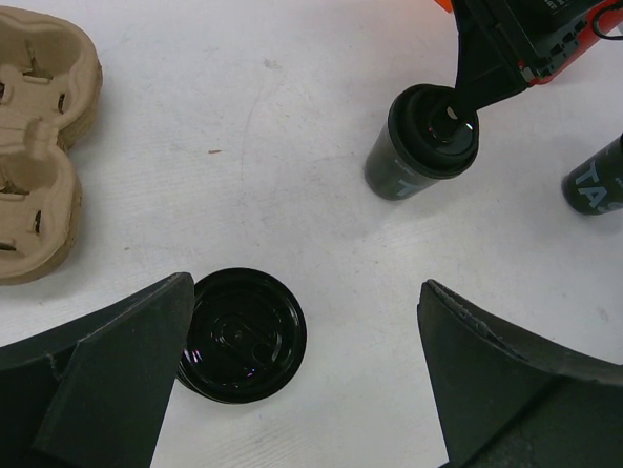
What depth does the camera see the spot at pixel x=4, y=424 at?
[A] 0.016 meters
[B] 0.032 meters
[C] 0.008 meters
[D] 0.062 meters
D
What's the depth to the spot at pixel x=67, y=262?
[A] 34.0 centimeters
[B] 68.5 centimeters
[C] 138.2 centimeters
A
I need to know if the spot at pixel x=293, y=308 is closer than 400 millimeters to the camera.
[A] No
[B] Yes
B
